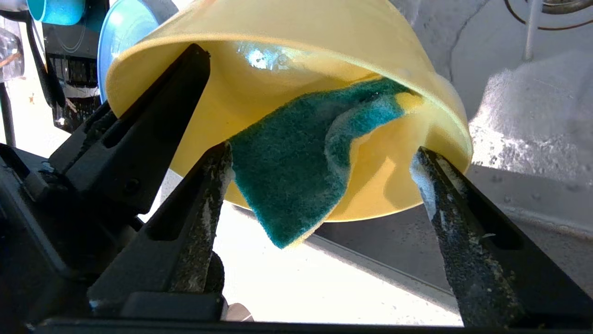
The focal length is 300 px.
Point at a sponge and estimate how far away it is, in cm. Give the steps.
Location: (291, 150)
Opposite edges: (246, 201), (399, 105)
Size in the image = sqrt((399 - 246)^2 + (201 - 105)^2) = 181 px
Actual size ≈ 7.3 cm
Distance = focal length * actual size / size in the image = 300 * 7.3 / 181 = 12.1 cm
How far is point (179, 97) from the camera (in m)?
0.111
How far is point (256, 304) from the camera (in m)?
0.325
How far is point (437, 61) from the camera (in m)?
0.349
